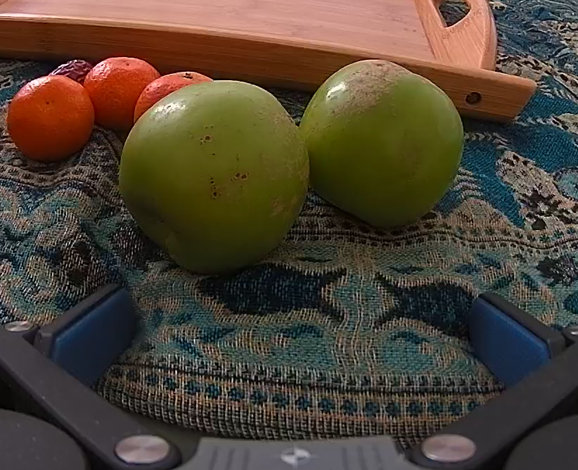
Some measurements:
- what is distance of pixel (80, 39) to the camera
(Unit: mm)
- ~244 millimeters
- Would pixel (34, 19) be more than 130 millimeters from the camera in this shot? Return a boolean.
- True
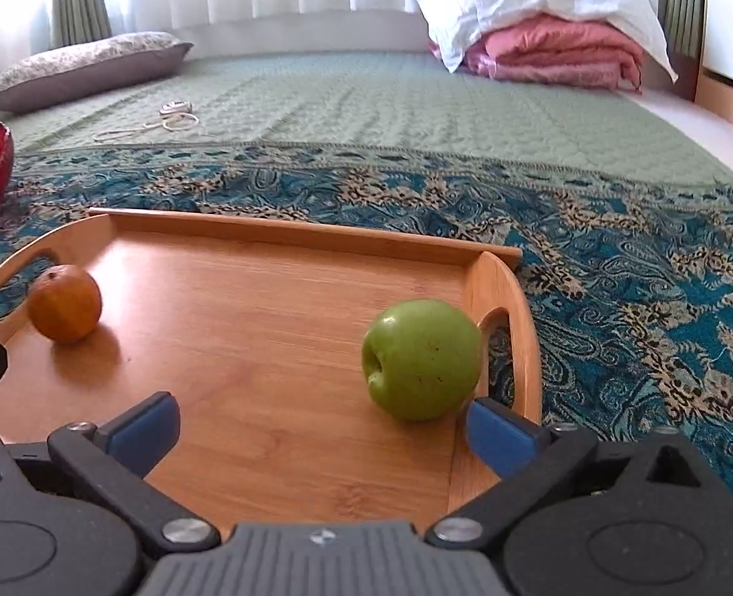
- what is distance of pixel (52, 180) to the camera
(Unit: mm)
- ~515 millimeters
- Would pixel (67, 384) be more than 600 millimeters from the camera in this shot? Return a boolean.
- False
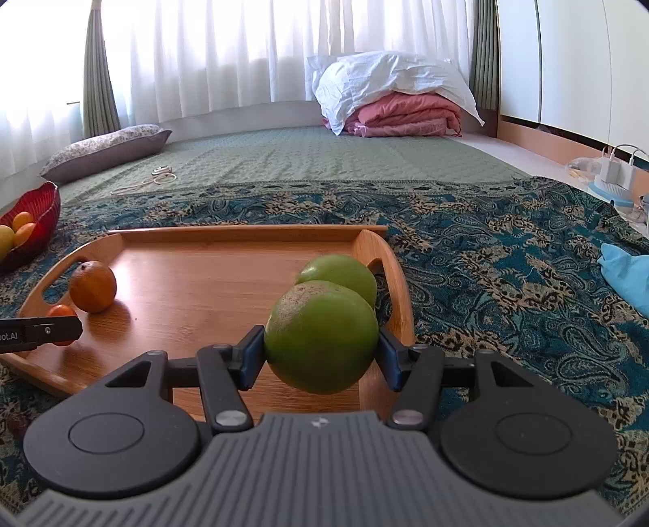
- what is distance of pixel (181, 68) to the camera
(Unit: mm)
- ~1295 millimeters
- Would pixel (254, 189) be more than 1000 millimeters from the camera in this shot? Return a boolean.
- False
